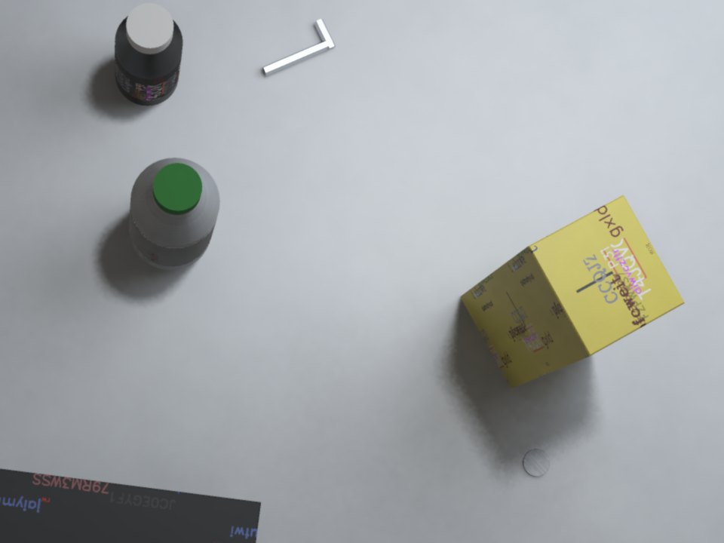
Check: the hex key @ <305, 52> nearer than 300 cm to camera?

Yes.

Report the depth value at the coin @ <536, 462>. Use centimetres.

114.5 cm.

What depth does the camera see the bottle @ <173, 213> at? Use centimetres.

100.7 cm.

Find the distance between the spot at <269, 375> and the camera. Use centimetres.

113.0 cm.

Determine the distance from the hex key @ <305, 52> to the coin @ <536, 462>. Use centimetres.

33.3 cm.

